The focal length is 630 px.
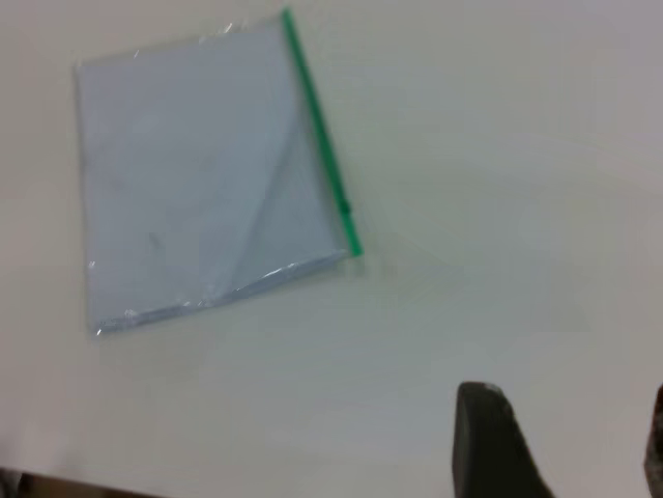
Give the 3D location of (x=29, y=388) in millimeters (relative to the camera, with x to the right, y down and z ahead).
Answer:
(-237, 107, 508)

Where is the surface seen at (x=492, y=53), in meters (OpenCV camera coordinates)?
(0.159, -0.192, 0.607)

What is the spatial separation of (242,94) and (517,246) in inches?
11.84

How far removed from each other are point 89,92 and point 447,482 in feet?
1.641

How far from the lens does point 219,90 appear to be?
0.628 meters

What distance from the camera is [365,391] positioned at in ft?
1.552

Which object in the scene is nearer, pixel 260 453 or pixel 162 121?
pixel 260 453

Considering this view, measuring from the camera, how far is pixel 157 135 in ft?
2.005

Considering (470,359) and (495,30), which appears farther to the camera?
(495,30)

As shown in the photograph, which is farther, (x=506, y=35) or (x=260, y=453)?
(x=506, y=35)

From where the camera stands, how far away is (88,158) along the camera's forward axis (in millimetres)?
609

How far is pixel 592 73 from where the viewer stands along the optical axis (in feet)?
1.913

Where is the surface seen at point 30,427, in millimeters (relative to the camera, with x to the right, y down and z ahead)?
(-229, 134, 493)

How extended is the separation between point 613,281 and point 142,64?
49.2 centimetres

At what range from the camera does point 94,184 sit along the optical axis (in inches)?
23.41

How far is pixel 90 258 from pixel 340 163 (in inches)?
9.31

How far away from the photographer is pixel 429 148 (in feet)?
1.856

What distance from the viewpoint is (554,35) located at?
60.9 centimetres

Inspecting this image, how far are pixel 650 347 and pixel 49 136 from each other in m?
0.565

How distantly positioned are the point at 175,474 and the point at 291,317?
0.471 ft

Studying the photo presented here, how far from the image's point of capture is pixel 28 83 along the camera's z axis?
0.661 metres
